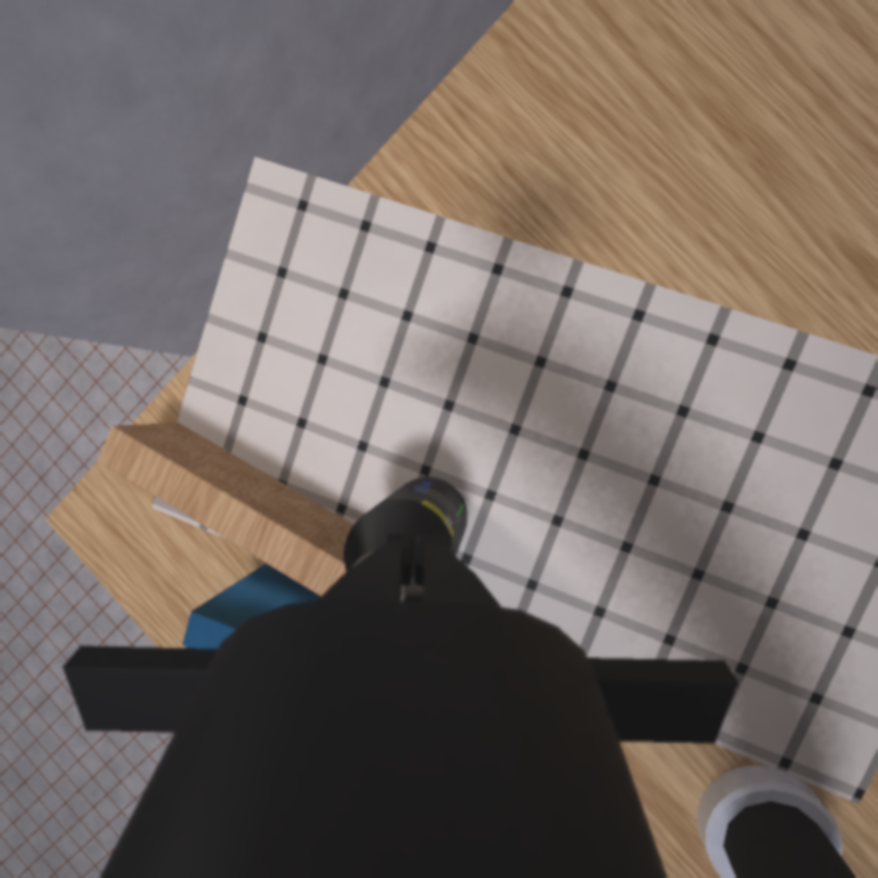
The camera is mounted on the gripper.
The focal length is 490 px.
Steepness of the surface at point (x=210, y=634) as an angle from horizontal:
0°
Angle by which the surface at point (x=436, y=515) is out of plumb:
1°
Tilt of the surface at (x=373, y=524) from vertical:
30°
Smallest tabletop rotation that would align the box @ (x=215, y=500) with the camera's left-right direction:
28°
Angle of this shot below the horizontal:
81°
